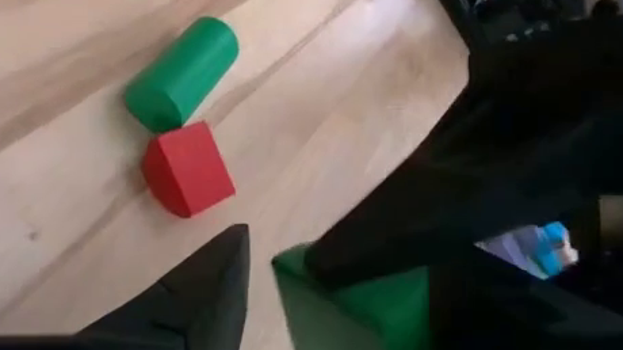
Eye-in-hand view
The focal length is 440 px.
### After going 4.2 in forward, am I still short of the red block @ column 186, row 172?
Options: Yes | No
No

